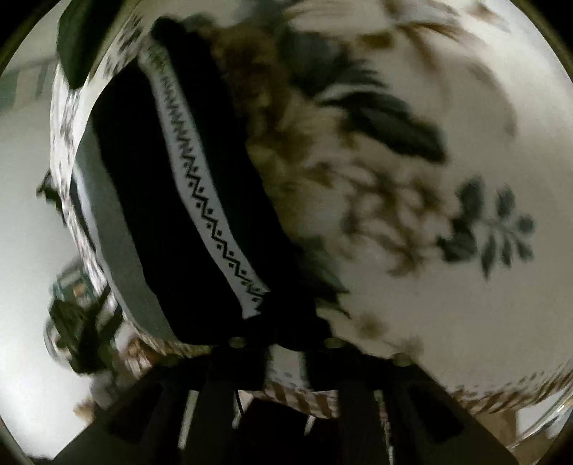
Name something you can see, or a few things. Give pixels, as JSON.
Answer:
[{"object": "folded garment", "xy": [186, 200]}]

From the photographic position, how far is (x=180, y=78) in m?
0.064

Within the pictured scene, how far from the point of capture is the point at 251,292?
10.2 centimetres

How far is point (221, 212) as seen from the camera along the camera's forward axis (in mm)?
86

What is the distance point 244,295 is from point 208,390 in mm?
54

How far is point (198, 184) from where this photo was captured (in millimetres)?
82

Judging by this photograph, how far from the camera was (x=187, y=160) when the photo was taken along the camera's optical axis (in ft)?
0.256

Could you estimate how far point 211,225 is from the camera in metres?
0.089

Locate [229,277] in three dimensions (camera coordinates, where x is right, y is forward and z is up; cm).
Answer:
(-2.6, 9.8, -1.6)

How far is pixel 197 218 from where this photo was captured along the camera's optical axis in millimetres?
87

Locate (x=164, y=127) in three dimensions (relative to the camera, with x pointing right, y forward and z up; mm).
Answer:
(-51, 72, 48)

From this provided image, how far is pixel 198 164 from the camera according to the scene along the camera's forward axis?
0.079m

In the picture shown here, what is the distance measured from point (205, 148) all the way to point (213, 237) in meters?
0.038

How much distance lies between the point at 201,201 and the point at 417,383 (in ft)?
0.346

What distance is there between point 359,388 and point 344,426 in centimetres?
1.6
